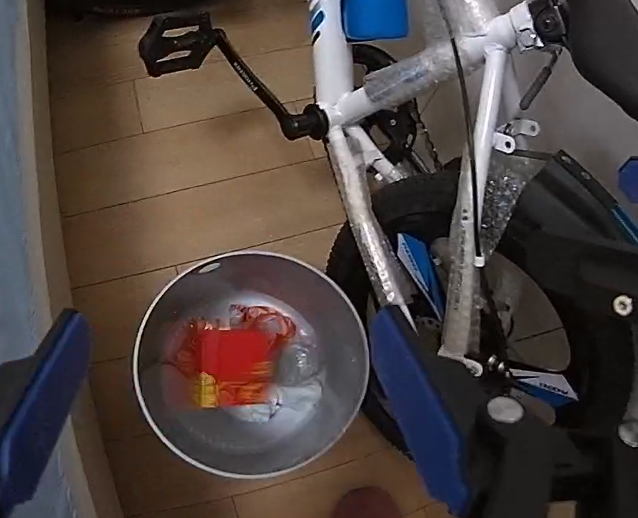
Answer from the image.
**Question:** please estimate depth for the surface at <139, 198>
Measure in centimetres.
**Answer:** 73.5 centimetres

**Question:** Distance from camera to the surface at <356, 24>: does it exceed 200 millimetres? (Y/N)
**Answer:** Y

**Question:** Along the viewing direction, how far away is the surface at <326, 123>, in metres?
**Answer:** 0.530 metres

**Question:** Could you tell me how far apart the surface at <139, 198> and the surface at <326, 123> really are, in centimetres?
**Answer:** 36.6 centimetres

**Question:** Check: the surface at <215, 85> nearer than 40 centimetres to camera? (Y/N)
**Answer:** N

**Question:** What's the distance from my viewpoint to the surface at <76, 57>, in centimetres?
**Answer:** 77.7 centimetres

